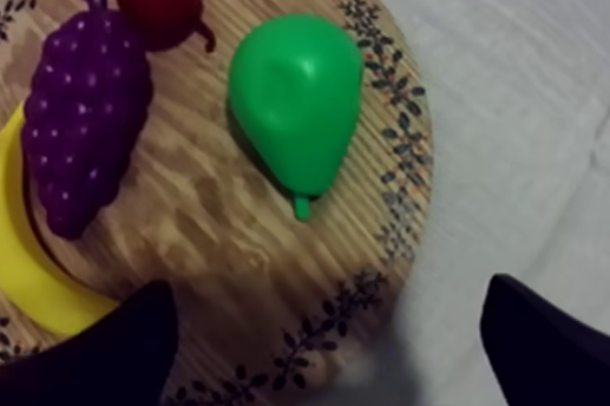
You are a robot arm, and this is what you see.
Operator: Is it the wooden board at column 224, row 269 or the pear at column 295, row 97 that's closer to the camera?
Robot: The nearer one is the pear.
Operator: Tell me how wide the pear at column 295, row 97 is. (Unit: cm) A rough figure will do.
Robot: Roughly 6 centimetres.
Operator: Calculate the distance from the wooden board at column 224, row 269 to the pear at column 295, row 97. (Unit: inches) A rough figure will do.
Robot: Straight line: 4 inches.
